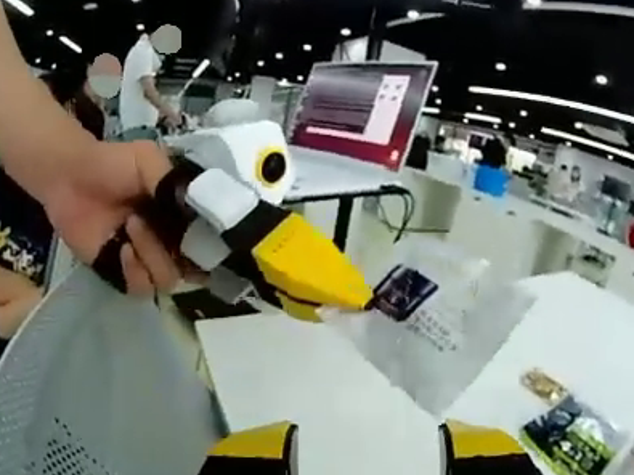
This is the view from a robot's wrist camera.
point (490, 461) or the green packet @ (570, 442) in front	Point (490, 461)
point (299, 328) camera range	0.44 meters
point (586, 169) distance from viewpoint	4.32 meters
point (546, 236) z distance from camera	2.49 meters
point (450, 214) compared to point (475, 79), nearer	Point (450, 214)
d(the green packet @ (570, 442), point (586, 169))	6.02 meters
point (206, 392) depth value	0.30 meters
